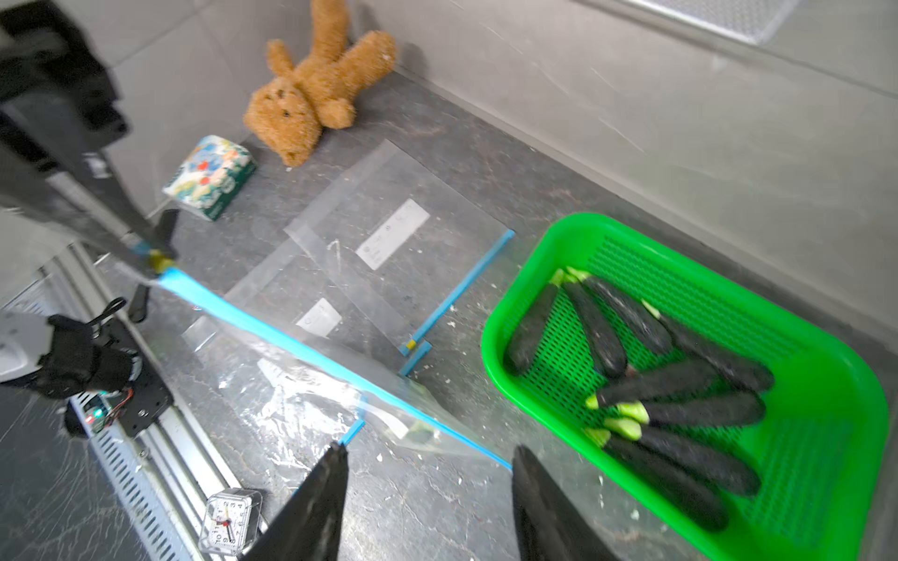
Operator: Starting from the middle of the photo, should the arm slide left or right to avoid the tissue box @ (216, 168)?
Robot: right
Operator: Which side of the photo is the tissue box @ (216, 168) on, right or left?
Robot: left
